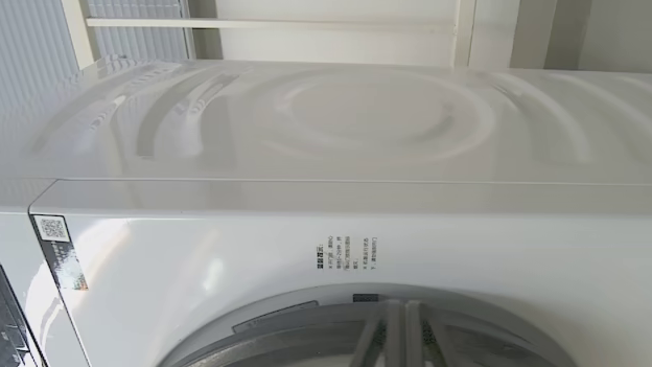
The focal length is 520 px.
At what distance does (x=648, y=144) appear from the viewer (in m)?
0.418

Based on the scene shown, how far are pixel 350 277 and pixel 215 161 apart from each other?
136 mm

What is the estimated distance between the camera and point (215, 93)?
21.11 inches

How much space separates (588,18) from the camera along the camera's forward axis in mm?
959

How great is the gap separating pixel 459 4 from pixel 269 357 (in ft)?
2.877

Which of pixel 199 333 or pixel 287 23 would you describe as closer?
pixel 199 333

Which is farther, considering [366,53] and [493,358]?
[366,53]

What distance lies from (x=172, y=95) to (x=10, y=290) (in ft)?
0.763

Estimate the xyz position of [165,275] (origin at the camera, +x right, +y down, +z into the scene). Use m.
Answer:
(-0.120, 0.070, 0.396)

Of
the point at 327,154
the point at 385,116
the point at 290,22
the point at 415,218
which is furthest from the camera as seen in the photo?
the point at 290,22

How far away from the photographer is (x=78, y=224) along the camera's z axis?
37.4cm

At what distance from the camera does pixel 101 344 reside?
16.92 inches

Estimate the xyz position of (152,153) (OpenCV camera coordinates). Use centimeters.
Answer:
(-14.0, -2.3, 43.7)

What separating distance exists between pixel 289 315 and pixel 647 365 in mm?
327

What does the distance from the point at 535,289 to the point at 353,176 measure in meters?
0.169

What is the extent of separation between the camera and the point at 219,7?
1.114 m

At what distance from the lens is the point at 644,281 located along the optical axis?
14.65 inches

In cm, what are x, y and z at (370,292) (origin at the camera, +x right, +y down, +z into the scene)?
(3.4, 8.3, 38.2)

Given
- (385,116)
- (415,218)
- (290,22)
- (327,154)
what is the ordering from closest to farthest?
(415,218), (327,154), (385,116), (290,22)

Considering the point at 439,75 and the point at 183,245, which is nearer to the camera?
the point at 183,245

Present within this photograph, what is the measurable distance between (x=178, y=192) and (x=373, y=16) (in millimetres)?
821

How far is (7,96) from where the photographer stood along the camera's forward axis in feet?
4.051

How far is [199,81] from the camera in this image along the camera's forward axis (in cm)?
58.0
